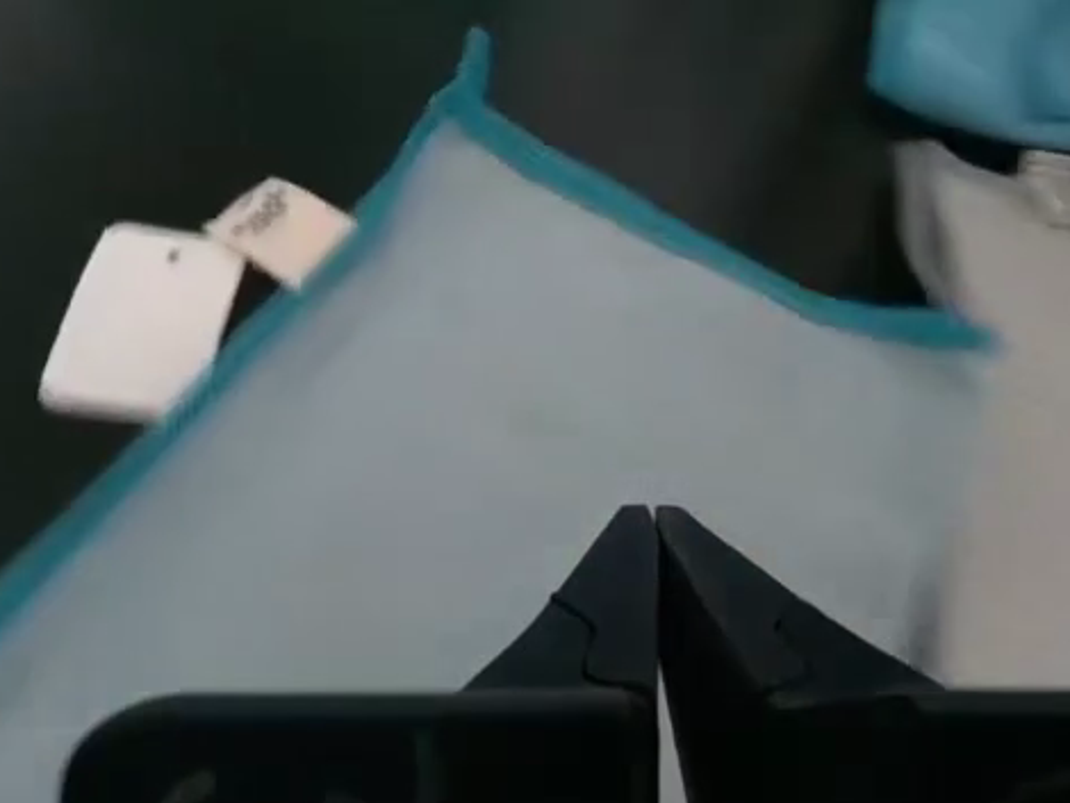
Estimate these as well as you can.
Am I right that the white label near x=137, y=340 is wider than 8 cm?
=> No
From this vantage point, how far off is the white label near x=137, y=340?
=> Approx. 17.5 cm
